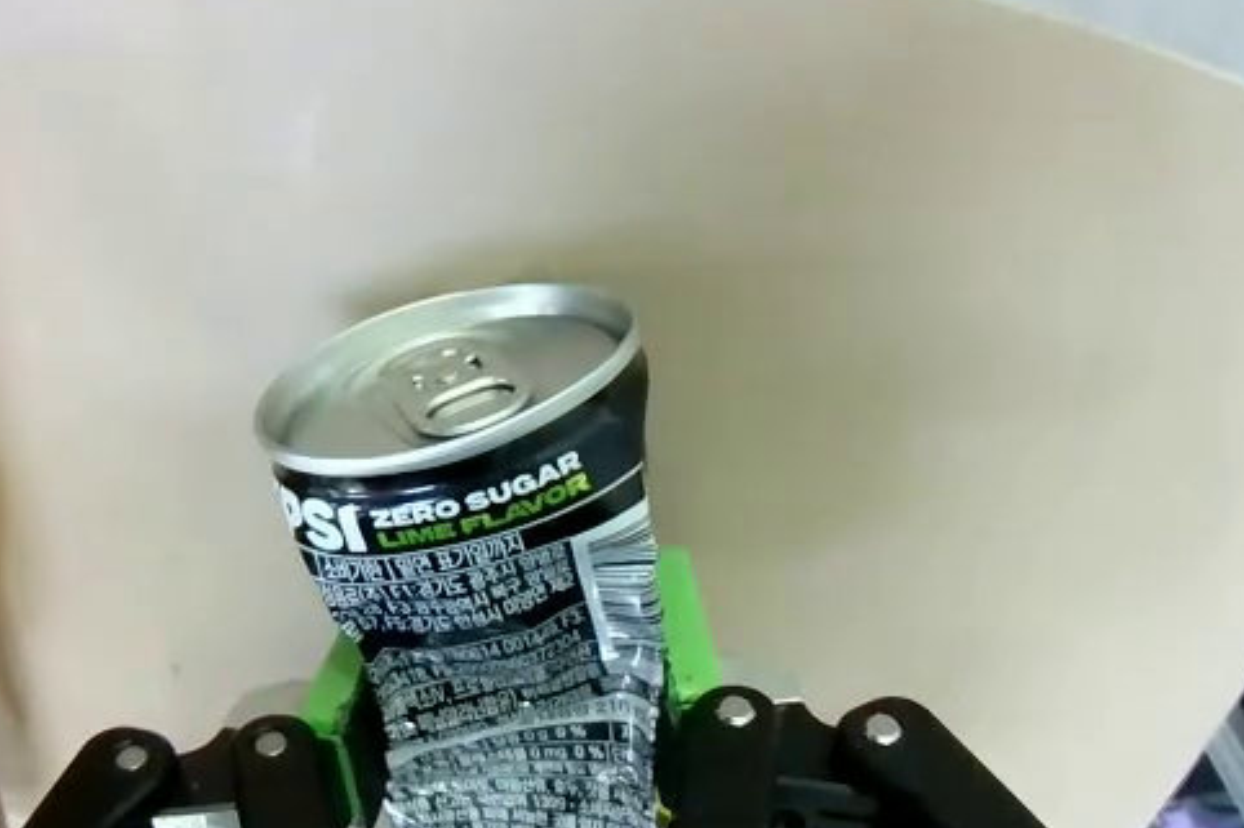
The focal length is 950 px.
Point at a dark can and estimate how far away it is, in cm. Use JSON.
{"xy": [458, 444], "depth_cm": 10.6}
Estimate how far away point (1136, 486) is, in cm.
15.4
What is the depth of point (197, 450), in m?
0.159
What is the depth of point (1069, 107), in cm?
12.2
